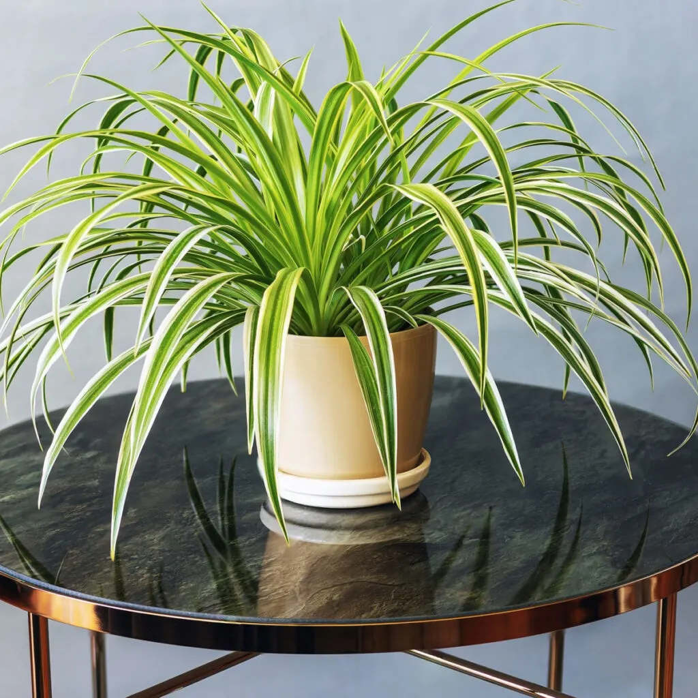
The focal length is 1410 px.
In this image, the depth of the spot at (x=652, y=425) is roughly 138.6cm.
Along the camera's viewing axis, the white saucer is 115.9cm out.
Of the copper table leg @ (x=556, y=660) and the beige ceramic pot, the one in front from the camera's view is the beige ceramic pot.
